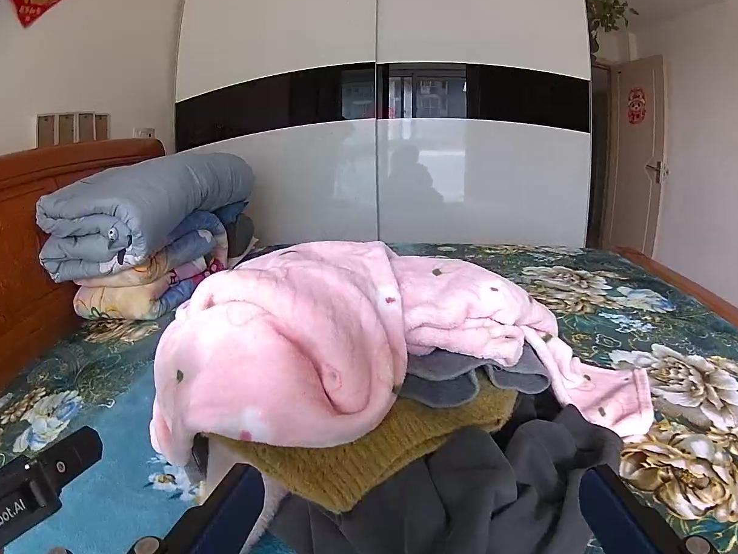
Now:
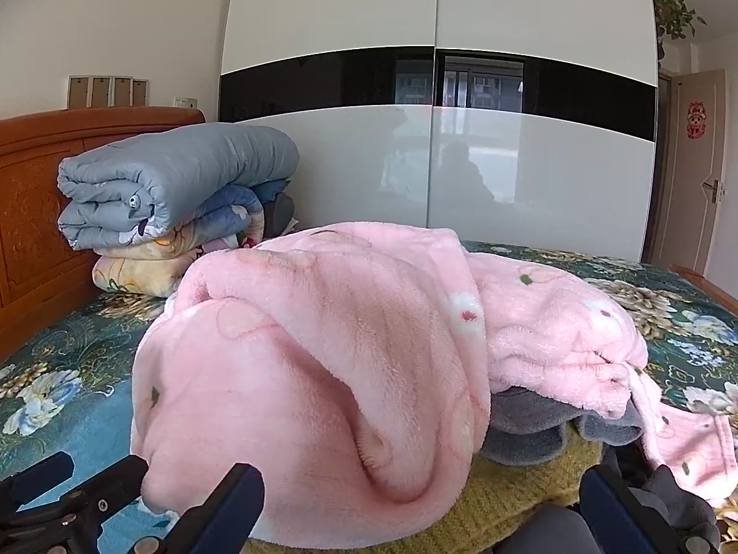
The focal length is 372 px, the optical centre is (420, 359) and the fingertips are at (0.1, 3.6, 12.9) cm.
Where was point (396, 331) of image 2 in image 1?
[339, 310]
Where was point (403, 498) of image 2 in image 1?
[351, 410]
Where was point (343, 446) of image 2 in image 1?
[312, 380]
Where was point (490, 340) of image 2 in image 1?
[405, 314]
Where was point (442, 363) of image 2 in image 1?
[368, 327]
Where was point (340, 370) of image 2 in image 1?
[307, 335]
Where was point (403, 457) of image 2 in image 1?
[348, 383]
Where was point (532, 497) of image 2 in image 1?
[452, 424]
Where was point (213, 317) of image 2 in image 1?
[223, 314]
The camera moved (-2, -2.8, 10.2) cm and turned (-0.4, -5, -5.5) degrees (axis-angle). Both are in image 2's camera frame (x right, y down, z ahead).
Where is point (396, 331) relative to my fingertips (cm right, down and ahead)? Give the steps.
Match in image 1: (339, 310)
Lens distortion: small
Corrected for the turn = (339, 310) rotated by (0.4, 5, 5.5) degrees = (377, 302)
Parallax in y = 302 - 331 = -29 px
Pixels from centre = 302 - 359 = -57 px
Depth = (focal length * move down - pixels from centre * move ahead) / parallax = (372 * (-2.8) - (-57) * 10.2) / (-29) = (-1041.6 - (-581.4)) / (-29) = -460.2 / (-29) = 15.9 cm
Right of the camera = (x - centre x) * depth / focal length = (396 - 420) * 15.9 / 372 = -1.0 cm
Down from the camera = (y - centre y) * depth / focal length = (331 - 359) * 15.9 / 372 = -1.2 cm
From the fingertips = (right, down, depth) - fingertips = (-1.0, -1.2, 15.9) - (0.1, 3.6, 12.9) = (-1.1, -4.8, 3.0) cm
Is that point where the fingertips would close? no
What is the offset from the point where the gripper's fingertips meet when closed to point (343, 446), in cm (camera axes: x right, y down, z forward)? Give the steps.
Match in image 1: (312, 380)
Lens distortion: small
Corrected for the turn = (312, 380) rotated by (0.4, 5, 5.5) degrees = (345, 368)
Parallax in y = 368 - 446 = -78 px
Pixels from centre = 368 - 359 = 9 px
Depth = (focal length * move down - pixels from centre * move ahead) / parallax = (372 * (-2.8) - 9 * 10.2) / (-78) = (-1041.6 - 91.8) / (-78) = -1133.4 / (-78) = 14.5 cm
Right of the camera = (x - centre x) * depth / focal length = (343 - 420) * 14.5 / 372 = -3.0 cm
Down from the camera = (y - centre y) * depth / focal length = (446 - 359) * 14.5 / 372 = 3.4 cm
From the fingertips = (right, down, depth) - fingertips = (-3.0, 3.4, 14.5) - (0.1, 3.6, 12.9) = (-3.1, -0.2, 1.6) cm
Is that point where the fingertips would close? no
